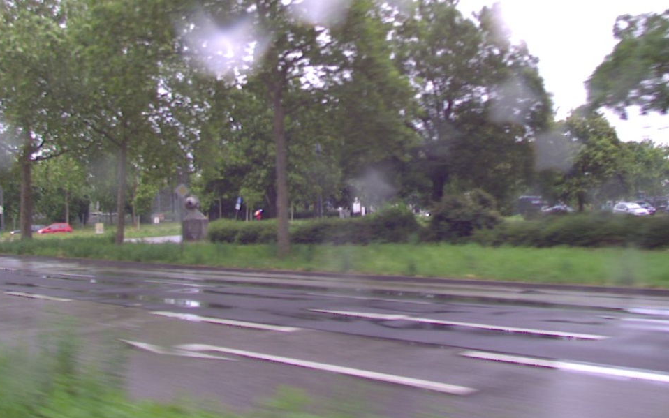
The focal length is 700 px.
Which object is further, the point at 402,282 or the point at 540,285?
the point at 402,282

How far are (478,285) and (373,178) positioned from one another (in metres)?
15.5

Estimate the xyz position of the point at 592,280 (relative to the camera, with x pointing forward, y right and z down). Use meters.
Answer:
(14.33, 5.36, 1.44)

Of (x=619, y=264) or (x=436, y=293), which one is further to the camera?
(x=619, y=264)

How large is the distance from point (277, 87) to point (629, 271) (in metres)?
14.1

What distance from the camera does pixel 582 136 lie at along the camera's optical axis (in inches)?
2248

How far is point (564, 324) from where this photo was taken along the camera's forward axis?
9217mm

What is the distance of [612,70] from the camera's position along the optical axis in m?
21.8

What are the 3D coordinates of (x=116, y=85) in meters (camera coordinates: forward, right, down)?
(23.88, -7.36, -4.06)

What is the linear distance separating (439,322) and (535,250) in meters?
12.1

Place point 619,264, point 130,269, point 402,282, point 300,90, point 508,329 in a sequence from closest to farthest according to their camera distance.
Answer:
point 508,329 < point 619,264 < point 402,282 < point 130,269 < point 300,90

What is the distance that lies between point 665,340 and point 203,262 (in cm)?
1811

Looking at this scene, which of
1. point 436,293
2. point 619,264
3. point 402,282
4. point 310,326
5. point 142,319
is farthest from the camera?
point 402,282

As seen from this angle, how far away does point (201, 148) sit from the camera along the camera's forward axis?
32.9 metres

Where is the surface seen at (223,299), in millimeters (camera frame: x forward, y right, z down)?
(13856, -2208, 1741)

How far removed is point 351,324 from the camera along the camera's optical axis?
974cm

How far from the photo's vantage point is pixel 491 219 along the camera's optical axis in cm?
2860

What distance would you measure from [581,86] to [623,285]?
1059cm

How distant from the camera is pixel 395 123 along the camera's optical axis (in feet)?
69.6

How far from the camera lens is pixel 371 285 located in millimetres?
18274

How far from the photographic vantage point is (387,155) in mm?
25286

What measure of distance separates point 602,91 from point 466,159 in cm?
872
